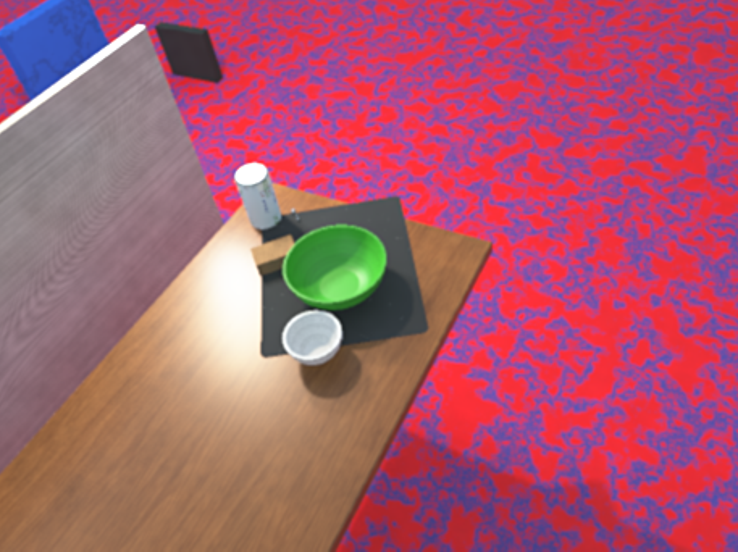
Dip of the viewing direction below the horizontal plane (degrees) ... 48
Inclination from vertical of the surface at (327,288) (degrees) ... 88
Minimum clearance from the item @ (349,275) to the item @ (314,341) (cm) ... 1
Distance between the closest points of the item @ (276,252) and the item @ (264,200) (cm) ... 7
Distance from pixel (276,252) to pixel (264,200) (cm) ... 11
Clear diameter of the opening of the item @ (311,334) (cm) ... 9
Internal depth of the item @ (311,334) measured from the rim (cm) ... 5
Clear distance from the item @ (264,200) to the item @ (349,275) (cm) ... 13
